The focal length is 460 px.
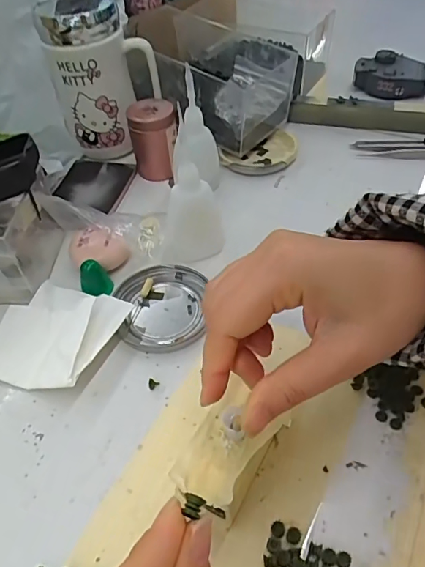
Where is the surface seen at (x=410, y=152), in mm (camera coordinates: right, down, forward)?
(202, -133, 466)

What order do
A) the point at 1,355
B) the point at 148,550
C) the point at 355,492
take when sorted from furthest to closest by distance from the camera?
the point at 1,355 → the point at 355,492 → the point at 148,550

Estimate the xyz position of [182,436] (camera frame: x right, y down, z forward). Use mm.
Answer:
(-19, 96, 281)

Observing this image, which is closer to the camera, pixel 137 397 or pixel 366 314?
pixel 366 314

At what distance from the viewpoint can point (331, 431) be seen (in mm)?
277

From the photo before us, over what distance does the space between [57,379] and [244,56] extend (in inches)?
15.12

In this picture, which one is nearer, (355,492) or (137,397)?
(355,492)

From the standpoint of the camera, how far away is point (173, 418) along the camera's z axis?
11.47 inches

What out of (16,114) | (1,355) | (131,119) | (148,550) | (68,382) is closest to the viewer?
(148,550)

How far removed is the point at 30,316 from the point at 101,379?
79 mm

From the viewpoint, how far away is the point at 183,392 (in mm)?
302

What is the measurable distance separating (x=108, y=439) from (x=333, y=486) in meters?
0.139

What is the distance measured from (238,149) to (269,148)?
0.154ft

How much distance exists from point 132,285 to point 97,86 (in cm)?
20.3

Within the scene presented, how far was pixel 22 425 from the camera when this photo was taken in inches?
11.59

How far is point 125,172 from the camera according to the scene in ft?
1.544

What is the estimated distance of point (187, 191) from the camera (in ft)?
1.136

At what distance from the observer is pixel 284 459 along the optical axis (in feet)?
0.878

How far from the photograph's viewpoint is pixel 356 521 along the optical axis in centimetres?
24.2

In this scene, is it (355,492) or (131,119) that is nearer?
(355,492)

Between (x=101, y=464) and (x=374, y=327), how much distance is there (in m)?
0.180

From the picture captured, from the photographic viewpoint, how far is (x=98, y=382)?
12.27 inches

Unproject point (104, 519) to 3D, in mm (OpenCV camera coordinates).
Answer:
(-61, 133, 253)
